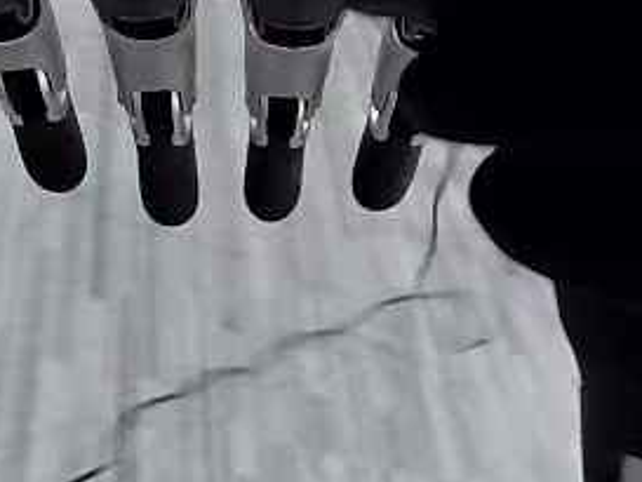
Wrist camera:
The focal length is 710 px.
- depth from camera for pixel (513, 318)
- 1.136 m
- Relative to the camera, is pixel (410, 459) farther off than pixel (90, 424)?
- yes
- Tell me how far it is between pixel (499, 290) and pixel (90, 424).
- 0.724 m
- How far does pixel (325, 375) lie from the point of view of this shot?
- 0.848 m
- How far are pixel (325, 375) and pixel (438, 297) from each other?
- 0.285 m
